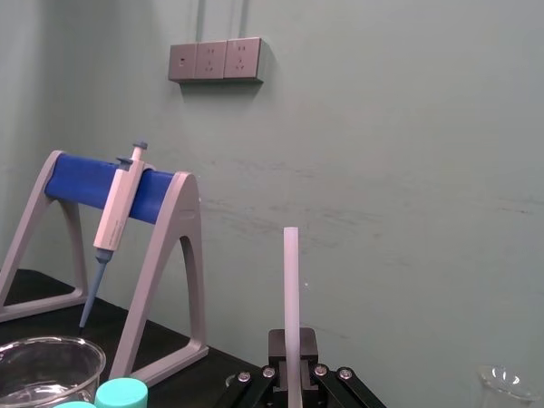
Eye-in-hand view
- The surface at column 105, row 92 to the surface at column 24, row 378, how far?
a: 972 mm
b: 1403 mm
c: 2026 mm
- a
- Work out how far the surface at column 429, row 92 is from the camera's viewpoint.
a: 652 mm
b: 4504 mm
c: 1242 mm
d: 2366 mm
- a
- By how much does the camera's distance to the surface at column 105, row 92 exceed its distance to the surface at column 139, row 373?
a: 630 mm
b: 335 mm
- a
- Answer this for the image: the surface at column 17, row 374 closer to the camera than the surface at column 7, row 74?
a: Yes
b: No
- a
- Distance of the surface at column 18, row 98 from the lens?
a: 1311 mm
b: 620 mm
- a
